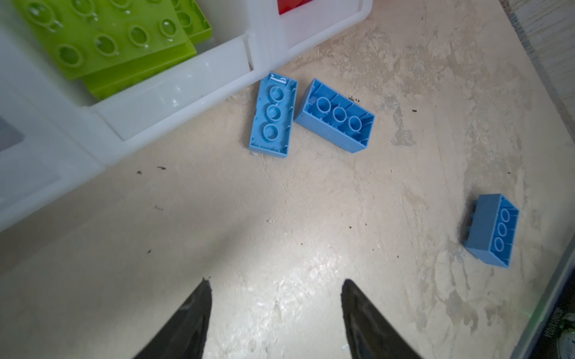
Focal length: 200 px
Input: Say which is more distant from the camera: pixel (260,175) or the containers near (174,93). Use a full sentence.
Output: Between pixel (260,175) and the containers near (174,93), the object deeper in the scene is pixel (260,175).
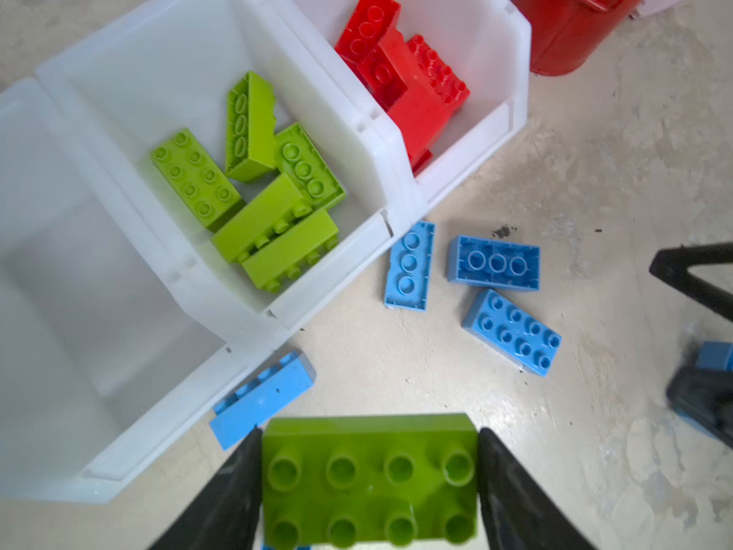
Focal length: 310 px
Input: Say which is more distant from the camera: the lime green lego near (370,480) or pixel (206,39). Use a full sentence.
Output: Between the lime green lego near (370,480) and pixel (206,39), the object deeper in the scene is pixel (206,39).
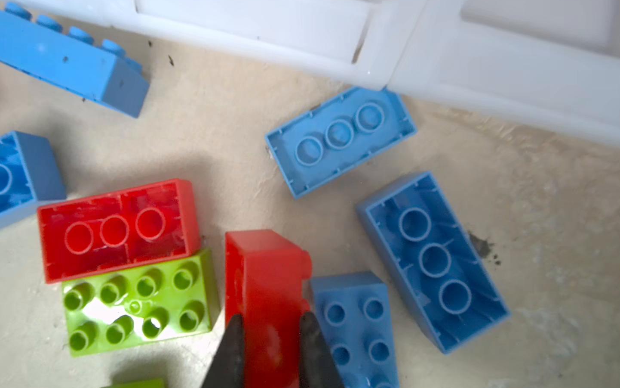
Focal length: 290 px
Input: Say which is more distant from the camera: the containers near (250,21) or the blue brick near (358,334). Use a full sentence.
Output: Between the containers near (250,21) and the blue brick near (358,334), the object deeper in the scene is the blue brick.
